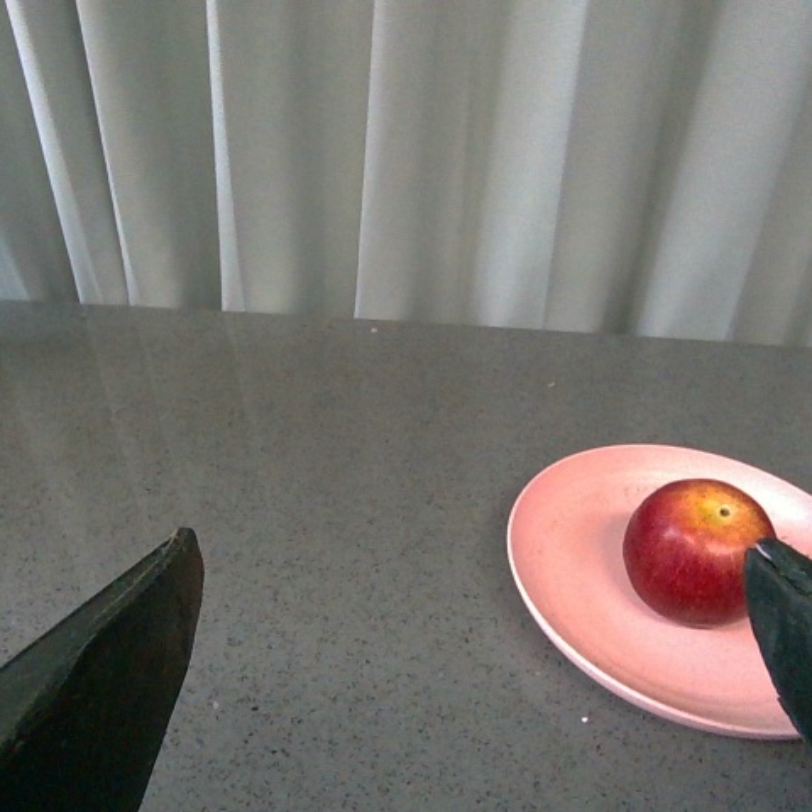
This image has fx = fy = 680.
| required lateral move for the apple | right |
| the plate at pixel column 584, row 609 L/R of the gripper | right |
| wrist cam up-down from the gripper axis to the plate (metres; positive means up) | -0.23 |
